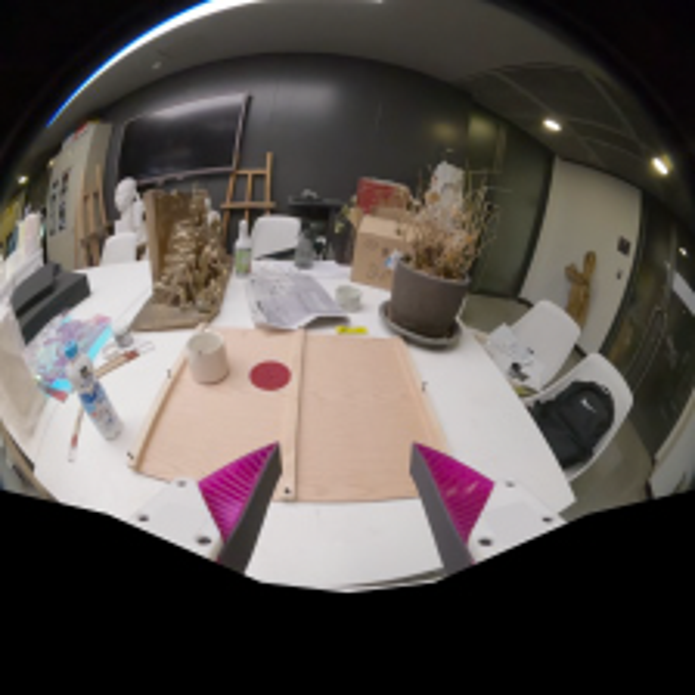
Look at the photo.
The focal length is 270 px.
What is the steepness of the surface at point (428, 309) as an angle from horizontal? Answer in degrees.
86
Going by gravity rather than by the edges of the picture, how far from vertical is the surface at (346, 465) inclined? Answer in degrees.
89
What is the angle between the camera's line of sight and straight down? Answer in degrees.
56
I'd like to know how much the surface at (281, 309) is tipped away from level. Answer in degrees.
1
